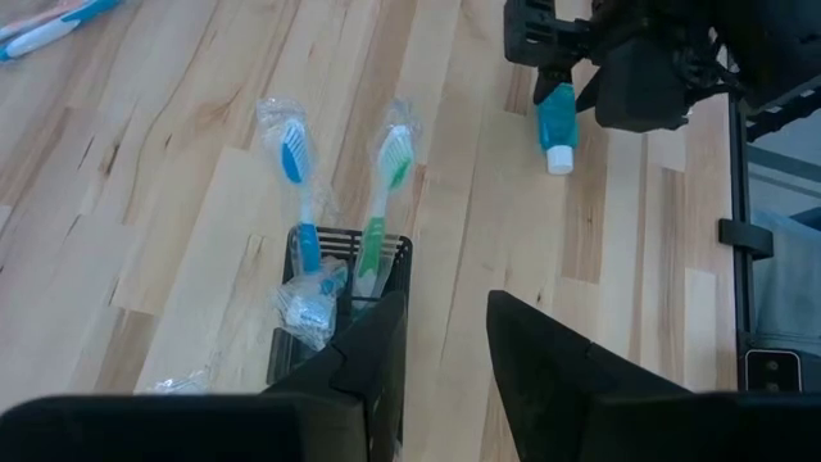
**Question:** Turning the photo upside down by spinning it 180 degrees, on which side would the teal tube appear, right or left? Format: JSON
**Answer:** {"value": "left"}

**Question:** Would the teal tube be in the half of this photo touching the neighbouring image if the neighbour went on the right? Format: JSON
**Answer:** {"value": "yes"}

